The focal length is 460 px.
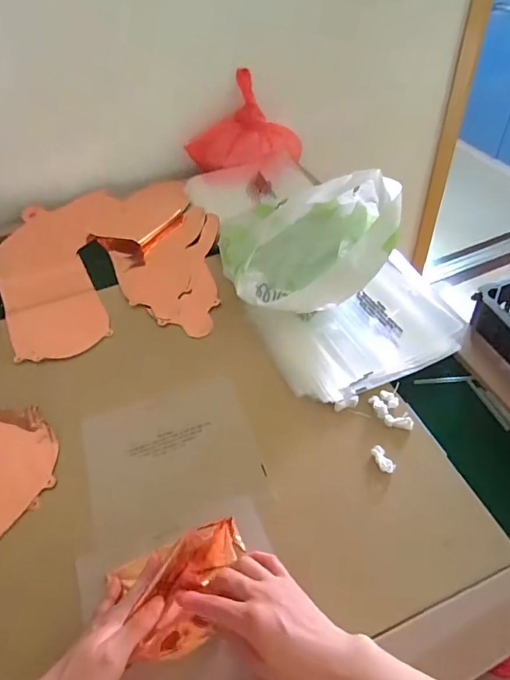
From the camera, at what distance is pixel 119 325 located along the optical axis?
70.1 cm

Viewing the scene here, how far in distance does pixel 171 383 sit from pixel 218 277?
0.720 ft

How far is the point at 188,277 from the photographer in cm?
76.8

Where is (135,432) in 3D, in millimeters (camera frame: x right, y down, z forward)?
(-149, 115, 570)

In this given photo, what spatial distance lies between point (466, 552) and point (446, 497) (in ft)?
0.190

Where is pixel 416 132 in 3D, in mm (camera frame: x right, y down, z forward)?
(457, -587, 1289)

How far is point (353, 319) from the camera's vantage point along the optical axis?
26.48 inches

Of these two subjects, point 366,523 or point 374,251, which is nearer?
point 366,523

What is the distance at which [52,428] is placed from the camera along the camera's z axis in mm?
579

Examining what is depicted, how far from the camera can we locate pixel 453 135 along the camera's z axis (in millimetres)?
1305

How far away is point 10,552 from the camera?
0.491m

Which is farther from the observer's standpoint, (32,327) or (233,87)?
(233,87)

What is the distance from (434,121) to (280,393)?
1062 millimetres

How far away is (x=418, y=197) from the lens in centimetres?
140.4

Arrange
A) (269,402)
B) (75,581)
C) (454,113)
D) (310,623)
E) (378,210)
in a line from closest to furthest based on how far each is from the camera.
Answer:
(310,623)
(75,581)
(269,402)
(378,210)
(454,113)

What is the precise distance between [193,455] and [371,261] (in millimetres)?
356

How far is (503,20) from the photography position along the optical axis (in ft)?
6.807

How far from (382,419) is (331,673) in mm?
279

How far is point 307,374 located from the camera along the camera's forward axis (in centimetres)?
60.7

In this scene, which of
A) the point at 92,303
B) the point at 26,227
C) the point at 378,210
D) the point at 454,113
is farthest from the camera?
the point at 454,113

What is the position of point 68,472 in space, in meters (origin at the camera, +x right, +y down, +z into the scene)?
(-0.222, 0.157, 0.541)

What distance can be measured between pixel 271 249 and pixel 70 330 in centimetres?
34.1

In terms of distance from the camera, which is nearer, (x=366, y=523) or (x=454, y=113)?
(x=366, y=523)
